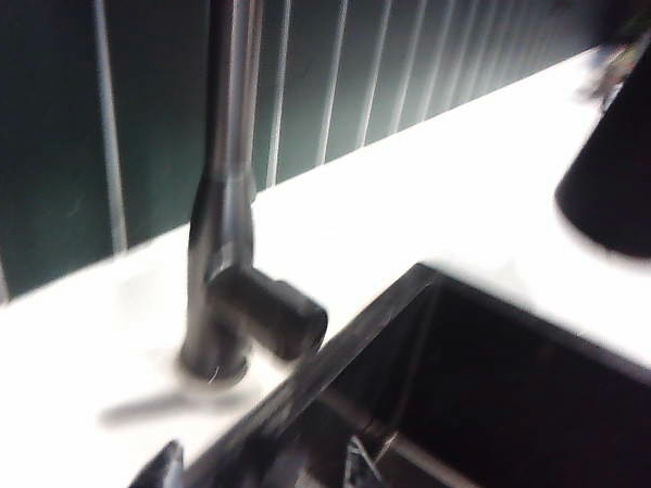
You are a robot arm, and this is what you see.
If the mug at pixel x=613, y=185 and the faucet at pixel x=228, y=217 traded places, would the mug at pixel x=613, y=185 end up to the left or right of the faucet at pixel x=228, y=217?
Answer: left
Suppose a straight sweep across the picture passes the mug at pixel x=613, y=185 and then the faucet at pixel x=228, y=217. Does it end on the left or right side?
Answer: left
